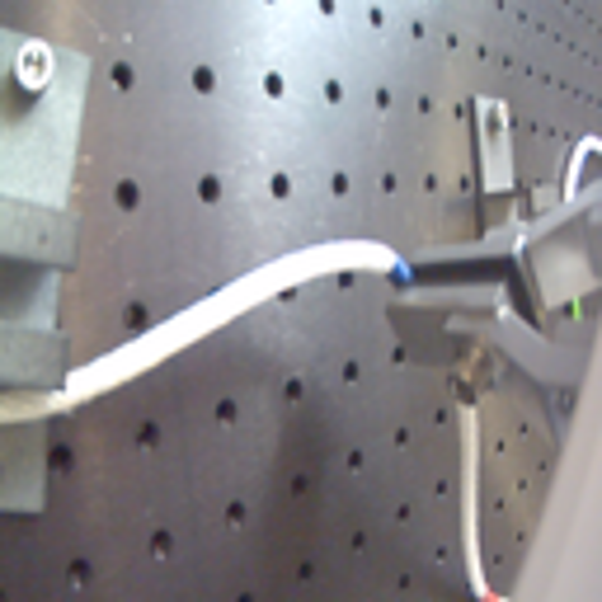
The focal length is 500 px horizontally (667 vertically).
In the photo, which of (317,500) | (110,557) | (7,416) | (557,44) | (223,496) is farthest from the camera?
(557,44)

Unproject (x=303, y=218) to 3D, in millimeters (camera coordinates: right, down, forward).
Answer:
(-1, -20, 156)

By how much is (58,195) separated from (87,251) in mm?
13

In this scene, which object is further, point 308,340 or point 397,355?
point 397,355

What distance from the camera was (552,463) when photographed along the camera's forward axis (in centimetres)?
27.2

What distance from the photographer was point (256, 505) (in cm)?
14.8

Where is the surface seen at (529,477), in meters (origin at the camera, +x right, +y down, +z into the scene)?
(0.126, 0.073, 0.253)

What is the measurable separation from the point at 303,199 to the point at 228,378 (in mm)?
49

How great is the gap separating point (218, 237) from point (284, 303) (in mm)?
27

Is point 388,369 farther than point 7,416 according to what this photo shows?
Yes

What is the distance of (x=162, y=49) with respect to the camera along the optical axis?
0.125 meters

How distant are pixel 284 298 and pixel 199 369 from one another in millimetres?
36

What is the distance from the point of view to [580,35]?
299mm

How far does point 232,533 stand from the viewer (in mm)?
142

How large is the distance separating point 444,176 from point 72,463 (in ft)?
0.526

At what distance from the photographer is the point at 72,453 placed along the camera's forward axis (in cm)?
11.5

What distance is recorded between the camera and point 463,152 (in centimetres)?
20.7

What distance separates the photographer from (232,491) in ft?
0.468

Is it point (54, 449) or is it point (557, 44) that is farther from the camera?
point (557, 44)

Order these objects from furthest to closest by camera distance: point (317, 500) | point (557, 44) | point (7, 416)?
point (557, 44) > point (317, 500) > point (7, 416)

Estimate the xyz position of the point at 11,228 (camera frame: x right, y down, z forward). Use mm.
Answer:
(-55, -11, 81)

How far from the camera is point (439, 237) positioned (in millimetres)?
197

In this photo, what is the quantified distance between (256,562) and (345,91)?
12.1cm
